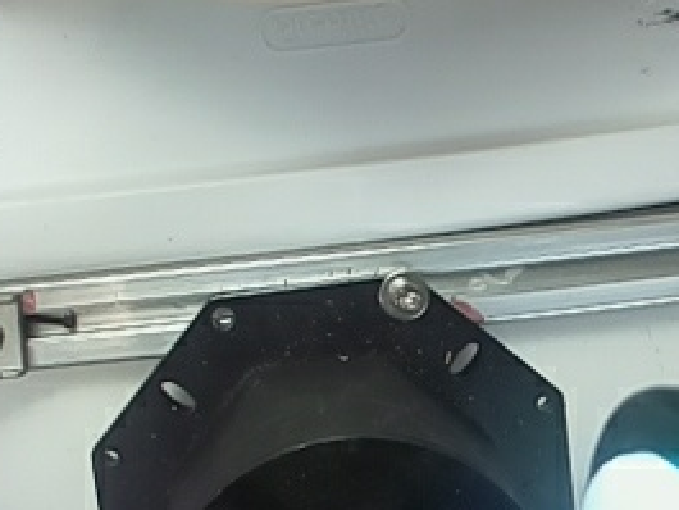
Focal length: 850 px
> Depth of the spot at (149, 334) from the viewer? A rough figure will do.
~28 centimetres
> Depth to the spot at (575, 3), please. A rough figure will do.
~28 centimetres
> The spot at (155, 19) to the spot at (465, 85), how far? A rough figure will do.
~11 centimetres
> Range to the spot at (465, 85)? A rough figure will do.
~28 centimetres
> Please report the distance between the lens and the spot at (116, 26). A rough figure will do.
~27 centimetres
> Depth of the spot at (155, 19) from the viewer? A rough figure will do.
~27 centimetres
> what is distance between the spot at (116, 26) and the spot at (654, 324)
A rough figure will do.
~21 centimetres
